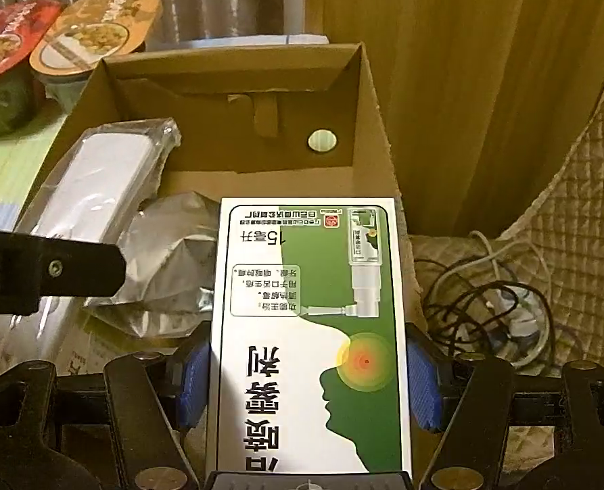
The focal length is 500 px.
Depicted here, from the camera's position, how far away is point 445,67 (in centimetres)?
66.4

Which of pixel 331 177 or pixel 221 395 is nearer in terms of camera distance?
pixel 221 395

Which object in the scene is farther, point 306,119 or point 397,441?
point 306,119

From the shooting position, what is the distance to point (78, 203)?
178 millimetres

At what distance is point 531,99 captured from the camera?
71.5 centimetres

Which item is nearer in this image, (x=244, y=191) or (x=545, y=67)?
(x=244, y=191)

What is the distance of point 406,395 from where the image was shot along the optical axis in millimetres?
109

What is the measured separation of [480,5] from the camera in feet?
1.926

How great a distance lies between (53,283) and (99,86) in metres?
0.284

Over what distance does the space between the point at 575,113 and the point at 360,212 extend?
2.546ft

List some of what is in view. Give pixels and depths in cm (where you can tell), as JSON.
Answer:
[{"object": "silver foil pouch", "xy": [168, 253], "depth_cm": 28.5}, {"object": "box", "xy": [371, 124]}, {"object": "wrapped remote", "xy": [94, 192], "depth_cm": 17.9}]

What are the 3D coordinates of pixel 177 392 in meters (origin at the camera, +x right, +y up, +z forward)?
(-0.024, -0.029, 0.094)

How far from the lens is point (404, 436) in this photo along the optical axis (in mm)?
106

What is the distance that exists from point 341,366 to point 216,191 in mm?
341

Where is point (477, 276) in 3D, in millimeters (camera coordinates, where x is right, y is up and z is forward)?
(268, -51, 742)

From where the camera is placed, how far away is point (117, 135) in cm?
19.2

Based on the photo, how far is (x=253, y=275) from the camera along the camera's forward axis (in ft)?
0.404

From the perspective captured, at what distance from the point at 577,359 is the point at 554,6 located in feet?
1.654
